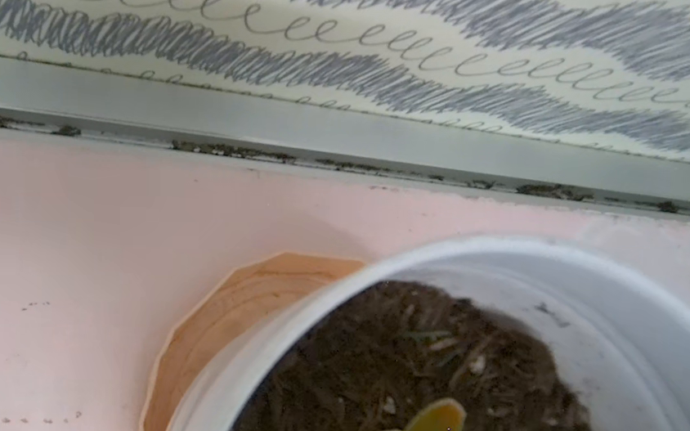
the point at <34, 159> depth estimate - 18.8cm
farther from viewpoint the point at <562, 29> vs the point at <656, 199> - the point at <656, 199>
the point at <678, 365> to the point at <656, 199> straight line - 25.3cm
greater camera distance (the point at <418, 92>, the point at <678, 365>) - the point at <418, 92>
farther from viewpoint the point at <608, 282> vs the point at <505, 149> - the point at <505, 149>
true distance the point at <505, 149> to the point at <418, 92> - 6.1cm
